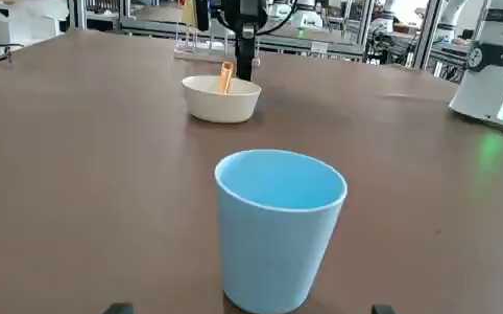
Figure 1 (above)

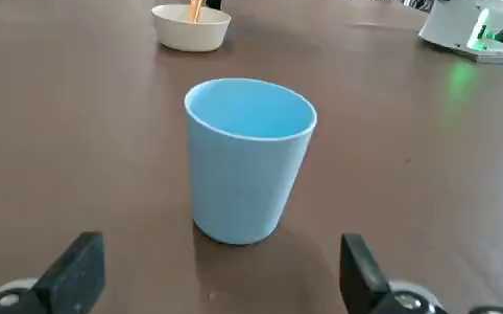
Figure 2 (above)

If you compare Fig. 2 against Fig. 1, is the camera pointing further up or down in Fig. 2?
down
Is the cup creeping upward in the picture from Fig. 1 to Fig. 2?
yes
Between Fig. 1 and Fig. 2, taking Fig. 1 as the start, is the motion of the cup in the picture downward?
no
